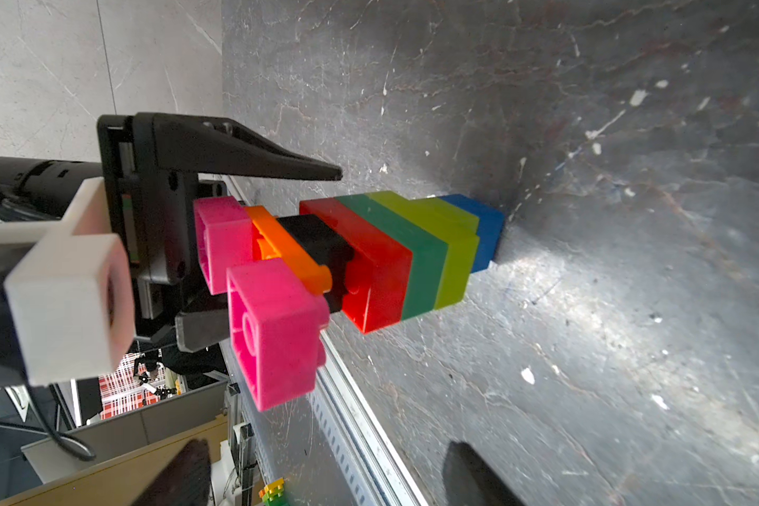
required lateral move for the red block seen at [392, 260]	right
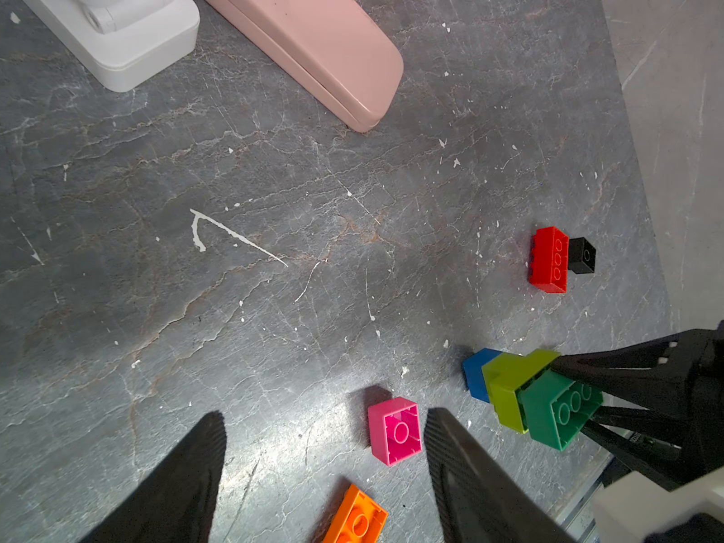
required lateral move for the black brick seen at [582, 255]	right
